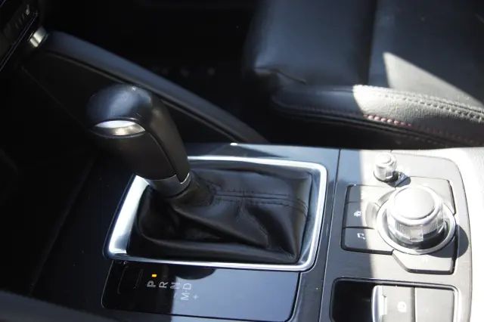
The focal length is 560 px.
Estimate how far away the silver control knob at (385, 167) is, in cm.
49.4
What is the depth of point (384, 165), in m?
0.483
